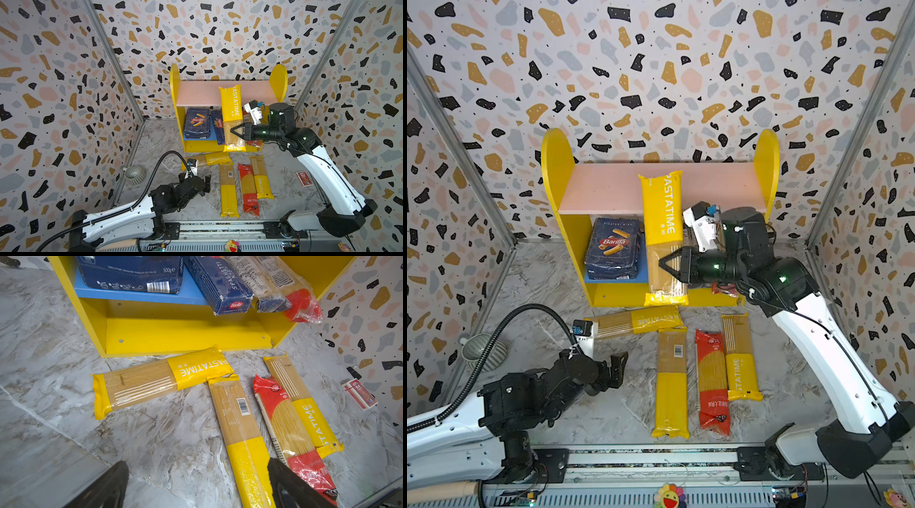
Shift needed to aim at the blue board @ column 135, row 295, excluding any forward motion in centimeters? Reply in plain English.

Needs 9.9 cm left and 11.1 cm up to point at the blue board @ column 135, row 295.

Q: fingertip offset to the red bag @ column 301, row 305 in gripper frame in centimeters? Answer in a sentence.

Go 20.9 cm right, 10.1 cm up and 25.7 cm forward.

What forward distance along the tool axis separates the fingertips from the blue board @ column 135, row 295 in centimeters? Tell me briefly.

The blue board @ column 135, row 295: 20.7 cm.

